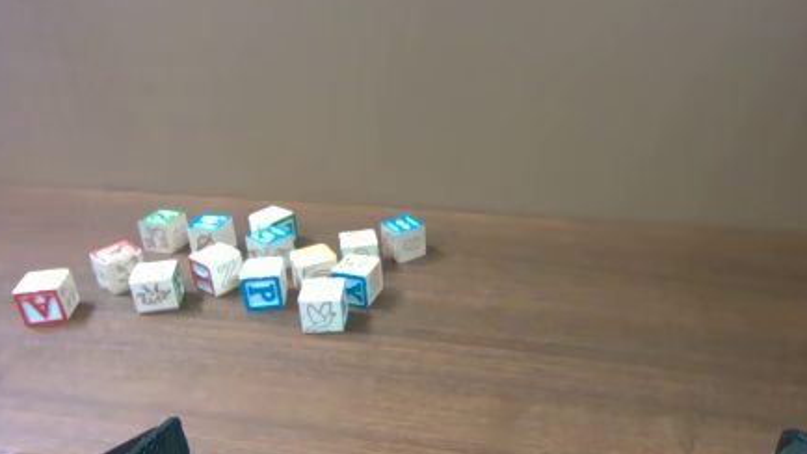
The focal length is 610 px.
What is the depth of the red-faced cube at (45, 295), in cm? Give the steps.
True size ≈ 4.1 cm
Opposite edges: (42, 270), (50, 324)
Size in pixels = √((50 − 42)² + (324 − 270)²) = 55 px
Distance from the camera = focal length × true size ÷ size in pixels = 610 × 4.1 ÷ 55 = 45.5 cm
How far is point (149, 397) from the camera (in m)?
0.375
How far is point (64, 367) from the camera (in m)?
0.401
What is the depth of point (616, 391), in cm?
38.3
